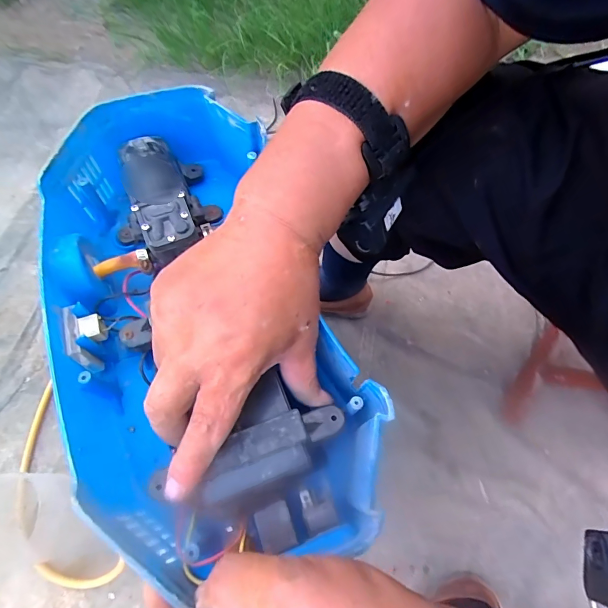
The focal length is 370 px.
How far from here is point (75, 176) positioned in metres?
0.31

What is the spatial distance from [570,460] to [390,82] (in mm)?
696

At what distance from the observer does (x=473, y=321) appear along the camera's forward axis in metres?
0.72

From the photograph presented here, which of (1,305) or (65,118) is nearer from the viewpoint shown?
(1,305)

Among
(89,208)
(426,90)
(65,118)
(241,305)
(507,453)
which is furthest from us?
(65,118)

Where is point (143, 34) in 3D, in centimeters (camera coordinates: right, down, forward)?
(-44.3, -74.5, 103.2)

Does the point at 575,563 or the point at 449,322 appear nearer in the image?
the point at 575,563

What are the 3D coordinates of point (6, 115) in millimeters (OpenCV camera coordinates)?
(-881, -556, 1096)

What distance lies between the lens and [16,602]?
0.55m

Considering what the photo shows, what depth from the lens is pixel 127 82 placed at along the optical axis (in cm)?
112.1

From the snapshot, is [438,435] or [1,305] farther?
[1,305]

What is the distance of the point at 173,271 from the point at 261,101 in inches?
38.81

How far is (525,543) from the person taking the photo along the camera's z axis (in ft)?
1.83

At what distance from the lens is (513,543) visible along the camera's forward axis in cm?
56.0

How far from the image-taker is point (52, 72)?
3.828 ft

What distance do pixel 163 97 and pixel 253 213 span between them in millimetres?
196

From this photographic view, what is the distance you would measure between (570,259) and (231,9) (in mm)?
1036

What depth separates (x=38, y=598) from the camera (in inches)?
21.62

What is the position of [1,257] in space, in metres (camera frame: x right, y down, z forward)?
(-0.687, -0.106, 0.833)

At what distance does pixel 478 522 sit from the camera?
0.59m

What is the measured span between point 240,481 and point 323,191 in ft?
0.57

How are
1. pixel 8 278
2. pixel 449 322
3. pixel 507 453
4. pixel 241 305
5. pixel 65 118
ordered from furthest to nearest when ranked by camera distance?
1. pixel 65 118
2. pixel 8 278
3. pixel 449 322
4. pixel 507 453
5. pixel 241 305

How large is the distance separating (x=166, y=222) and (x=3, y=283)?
0.74 metres
